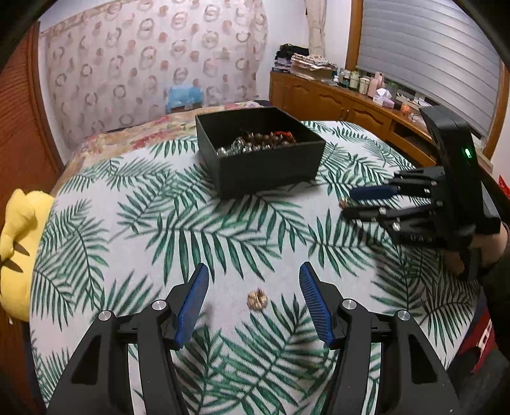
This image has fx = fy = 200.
Q: Jaw opening for the small gold earring?
A: About 0.6 inches
Q: i need the depth for the wooden sideboard
A: About 45.7 inches
Q: Say the depth of the small gold earring.
A: About 5.5 inches
